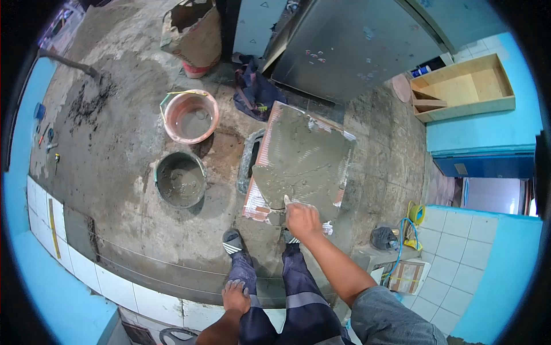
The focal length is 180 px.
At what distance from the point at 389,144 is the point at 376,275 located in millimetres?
1250

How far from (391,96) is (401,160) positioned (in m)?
0.683

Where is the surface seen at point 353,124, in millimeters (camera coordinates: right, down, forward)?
(606, -390, 1273)

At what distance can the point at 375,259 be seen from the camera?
114.3cm

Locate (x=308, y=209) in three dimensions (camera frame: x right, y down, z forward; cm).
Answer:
(8.9, 9.9, 48.6)

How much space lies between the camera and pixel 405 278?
49.16 inches

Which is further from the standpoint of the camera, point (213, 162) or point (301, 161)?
point (213, 162)

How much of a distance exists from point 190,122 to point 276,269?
42.86 inches

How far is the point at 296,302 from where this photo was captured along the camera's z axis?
0.607 m

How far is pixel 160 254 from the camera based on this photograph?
888mm

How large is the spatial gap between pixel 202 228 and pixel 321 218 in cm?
73.2

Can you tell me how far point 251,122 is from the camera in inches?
42.02

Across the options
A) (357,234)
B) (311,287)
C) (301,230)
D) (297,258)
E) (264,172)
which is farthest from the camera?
(357,234)

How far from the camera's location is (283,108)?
569 mm

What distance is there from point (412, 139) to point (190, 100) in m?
2.161

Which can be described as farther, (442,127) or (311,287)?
(442,127)

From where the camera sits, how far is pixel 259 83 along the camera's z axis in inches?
31.74

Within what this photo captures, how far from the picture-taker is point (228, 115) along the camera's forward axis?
1020mm

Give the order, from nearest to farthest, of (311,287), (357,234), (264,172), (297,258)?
(264,172) < (311,287) < (297,258) < (357,234)

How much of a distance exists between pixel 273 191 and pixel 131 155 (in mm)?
969

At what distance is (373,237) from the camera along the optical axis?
1311mm

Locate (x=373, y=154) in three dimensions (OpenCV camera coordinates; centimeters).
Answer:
(82.2, -16.6, 135.0)

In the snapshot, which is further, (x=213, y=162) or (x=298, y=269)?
(x=213, y=162)
